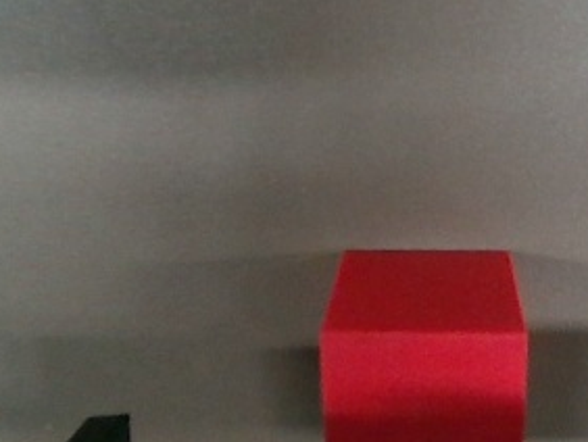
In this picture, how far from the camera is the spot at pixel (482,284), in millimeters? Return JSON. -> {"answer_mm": 150}
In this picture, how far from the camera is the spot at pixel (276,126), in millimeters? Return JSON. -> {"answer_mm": 159}
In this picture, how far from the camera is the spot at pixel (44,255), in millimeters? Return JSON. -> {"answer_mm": 178}
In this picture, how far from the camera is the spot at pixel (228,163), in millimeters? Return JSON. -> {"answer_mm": 164}
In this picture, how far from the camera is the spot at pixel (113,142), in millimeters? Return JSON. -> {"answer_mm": 166}
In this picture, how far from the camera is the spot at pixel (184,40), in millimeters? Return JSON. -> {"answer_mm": 156}
